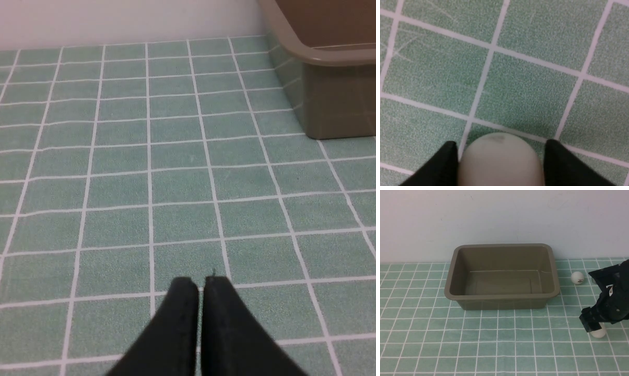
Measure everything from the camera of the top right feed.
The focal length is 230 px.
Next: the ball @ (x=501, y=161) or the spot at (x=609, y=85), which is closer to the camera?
the ball @ (x=501, y=161)
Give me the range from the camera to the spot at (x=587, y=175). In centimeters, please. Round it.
~8 centimeters
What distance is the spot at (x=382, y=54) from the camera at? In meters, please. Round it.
~0.12 meters
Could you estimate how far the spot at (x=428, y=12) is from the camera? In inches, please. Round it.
~5 inches
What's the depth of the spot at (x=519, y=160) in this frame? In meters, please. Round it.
~0.10 meters
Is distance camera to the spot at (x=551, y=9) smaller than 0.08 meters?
no
